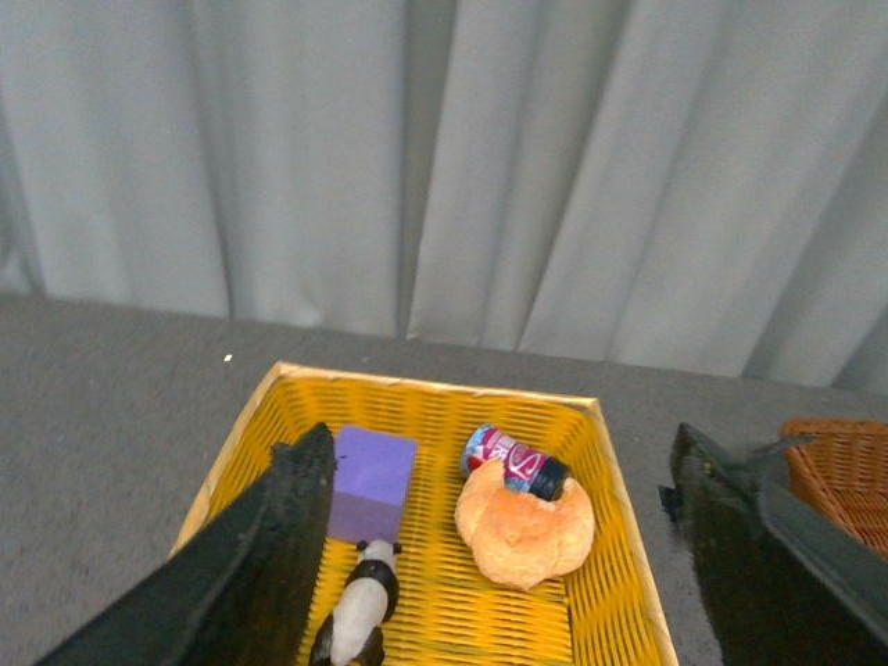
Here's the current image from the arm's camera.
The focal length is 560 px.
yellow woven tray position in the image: x=418, y=396
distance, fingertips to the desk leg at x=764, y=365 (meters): desk leg not found
